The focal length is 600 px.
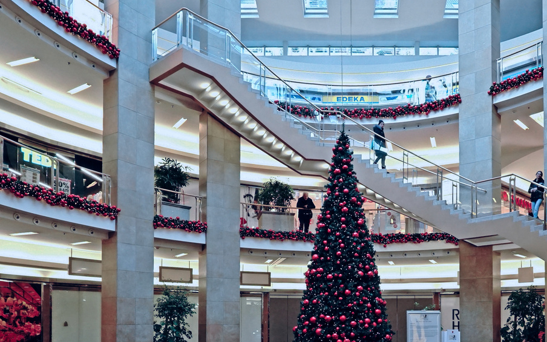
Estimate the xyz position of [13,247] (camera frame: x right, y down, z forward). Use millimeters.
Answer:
(-7723, 2363, 19349)

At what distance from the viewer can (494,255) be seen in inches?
704

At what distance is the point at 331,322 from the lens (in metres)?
11.8

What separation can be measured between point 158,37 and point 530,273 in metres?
12.6

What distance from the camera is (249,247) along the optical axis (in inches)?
784

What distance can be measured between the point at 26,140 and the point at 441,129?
14051mm

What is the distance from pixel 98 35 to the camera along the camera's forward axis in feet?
54.8

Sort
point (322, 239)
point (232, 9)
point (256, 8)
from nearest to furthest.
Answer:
point (322, 239) → point (232, 9) → point (256, 8)

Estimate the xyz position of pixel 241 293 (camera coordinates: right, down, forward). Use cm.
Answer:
(-117, 456, 2251)

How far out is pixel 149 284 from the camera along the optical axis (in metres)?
16.7

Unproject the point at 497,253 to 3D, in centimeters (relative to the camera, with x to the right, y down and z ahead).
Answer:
(695, 256, 1793)

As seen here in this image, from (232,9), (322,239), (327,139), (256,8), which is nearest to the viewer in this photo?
(322,239)

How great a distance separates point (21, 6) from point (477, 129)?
1266 centimetres

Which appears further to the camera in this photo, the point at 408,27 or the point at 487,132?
the point at 408,27

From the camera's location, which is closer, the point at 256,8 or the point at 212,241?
the point at 212,241

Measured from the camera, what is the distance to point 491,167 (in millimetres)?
17909

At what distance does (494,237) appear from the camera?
1607 centimetres

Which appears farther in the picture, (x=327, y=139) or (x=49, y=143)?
(x=49, y=143)

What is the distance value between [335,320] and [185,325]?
756 centimetres

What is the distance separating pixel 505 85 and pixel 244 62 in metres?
7.81

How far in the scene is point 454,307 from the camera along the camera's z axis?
22.0 meters

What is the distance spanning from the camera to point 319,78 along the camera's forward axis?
29872 mm

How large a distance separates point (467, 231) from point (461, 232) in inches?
6.2
